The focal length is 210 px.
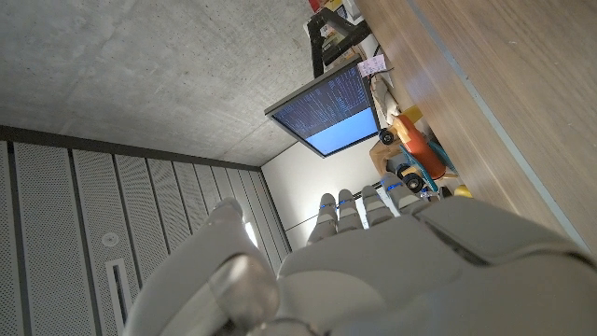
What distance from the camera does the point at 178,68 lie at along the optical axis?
3.725 ft

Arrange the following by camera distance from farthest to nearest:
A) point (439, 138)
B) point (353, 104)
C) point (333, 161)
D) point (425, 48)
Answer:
point (333, 161) > point (353, 104) > point (439, 138) > point (425, 48)

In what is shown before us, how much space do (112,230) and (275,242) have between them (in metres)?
1.481

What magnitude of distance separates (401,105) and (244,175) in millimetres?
1897

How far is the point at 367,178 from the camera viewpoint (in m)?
2.261

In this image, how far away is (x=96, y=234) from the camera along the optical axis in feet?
3.676

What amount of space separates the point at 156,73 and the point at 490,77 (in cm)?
137.8

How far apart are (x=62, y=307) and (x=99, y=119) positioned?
35.10 inches

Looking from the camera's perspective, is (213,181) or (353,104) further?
(213,181)

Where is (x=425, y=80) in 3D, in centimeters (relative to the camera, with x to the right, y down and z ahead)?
(25.7, -18.3, 42.1)

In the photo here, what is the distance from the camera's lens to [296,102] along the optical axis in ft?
2.437

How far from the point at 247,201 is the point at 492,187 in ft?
6.975

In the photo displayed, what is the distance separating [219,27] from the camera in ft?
3.405

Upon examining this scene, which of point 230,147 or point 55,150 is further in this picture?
point 230,147

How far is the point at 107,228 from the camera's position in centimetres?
117.3

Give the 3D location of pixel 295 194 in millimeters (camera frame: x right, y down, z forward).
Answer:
(-53, 186, 2579)

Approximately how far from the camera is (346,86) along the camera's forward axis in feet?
2.390

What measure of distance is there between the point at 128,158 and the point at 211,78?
2.605 feet

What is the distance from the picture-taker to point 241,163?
8.056 ft

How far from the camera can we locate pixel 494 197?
0.382 meters

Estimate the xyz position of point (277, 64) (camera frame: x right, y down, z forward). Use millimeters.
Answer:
(-149, -707, 1402)

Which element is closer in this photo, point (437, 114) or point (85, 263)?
point (437, 114)

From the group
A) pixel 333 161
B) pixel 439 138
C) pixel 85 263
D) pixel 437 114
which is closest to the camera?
pixel 437 114
